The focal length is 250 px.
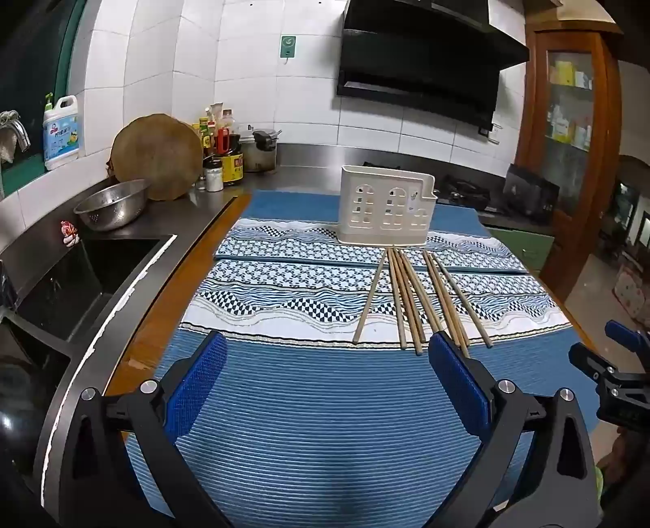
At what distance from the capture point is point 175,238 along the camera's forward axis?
497 millimetres

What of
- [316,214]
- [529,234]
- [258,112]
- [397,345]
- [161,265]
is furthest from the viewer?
[258,112]

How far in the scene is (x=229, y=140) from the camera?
782mm

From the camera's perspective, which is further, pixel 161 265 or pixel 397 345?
pixel 161 265

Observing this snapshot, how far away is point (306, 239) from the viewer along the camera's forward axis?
0.49m

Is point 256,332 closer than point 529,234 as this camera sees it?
Yes

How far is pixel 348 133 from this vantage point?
115.0 cm

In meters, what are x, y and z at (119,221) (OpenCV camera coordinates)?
(-0.583, -0.115, 0.516)

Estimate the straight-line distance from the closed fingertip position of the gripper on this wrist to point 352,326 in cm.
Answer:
18.9

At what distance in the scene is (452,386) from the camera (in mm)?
80

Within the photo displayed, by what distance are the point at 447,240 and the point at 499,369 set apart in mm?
354

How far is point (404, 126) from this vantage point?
3.718 ft

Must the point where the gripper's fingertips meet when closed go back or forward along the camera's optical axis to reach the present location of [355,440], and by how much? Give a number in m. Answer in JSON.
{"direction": "forward", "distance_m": 0.056}

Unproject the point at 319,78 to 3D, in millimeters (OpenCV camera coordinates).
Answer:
(-42, -899, 982)

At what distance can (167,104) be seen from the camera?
0.63 meters

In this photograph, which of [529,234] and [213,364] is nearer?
[213,364]

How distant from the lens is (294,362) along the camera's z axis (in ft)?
0.85

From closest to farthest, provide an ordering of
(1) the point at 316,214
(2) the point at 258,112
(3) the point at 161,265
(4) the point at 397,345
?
(4) the point at 397,345, (3) the point at 161,265, (1) the point at 316,214, (2) the point at 258,112

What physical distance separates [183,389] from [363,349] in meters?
0.24

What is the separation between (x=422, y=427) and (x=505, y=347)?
187 millimetres

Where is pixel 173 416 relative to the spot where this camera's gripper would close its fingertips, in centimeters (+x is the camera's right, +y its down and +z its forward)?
(-4.8, 1.4, -7.4)

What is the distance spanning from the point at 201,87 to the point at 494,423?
4.239 ft

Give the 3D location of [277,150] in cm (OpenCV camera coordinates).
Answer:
(-25.3, -56.6, 115.6)

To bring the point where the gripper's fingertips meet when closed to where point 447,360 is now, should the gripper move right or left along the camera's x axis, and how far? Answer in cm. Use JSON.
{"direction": "right", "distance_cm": 4.9}

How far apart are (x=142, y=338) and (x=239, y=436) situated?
18.7 cm

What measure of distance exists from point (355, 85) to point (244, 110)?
1.829 ft

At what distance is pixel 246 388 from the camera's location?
22.3 cm
